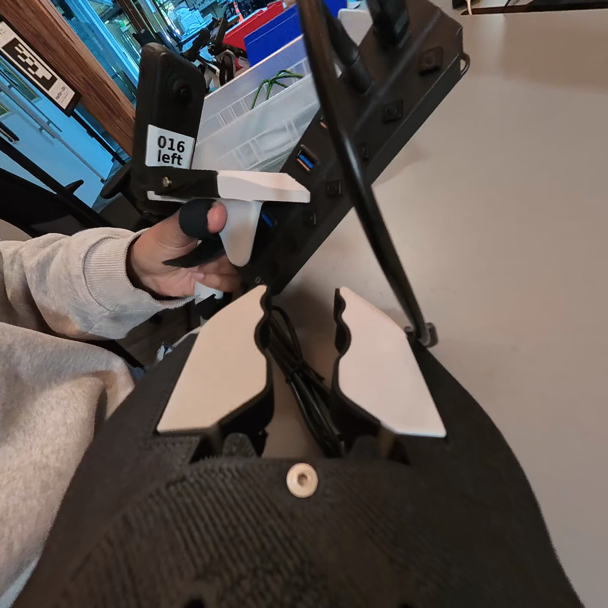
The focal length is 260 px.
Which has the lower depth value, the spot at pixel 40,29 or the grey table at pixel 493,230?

grey table at pixel 493,230

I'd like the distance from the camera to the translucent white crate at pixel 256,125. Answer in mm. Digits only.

282

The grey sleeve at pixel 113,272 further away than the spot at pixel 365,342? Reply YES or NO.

YES

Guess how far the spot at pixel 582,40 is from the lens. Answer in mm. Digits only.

287

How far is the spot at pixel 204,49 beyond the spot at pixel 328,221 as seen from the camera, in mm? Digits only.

1002

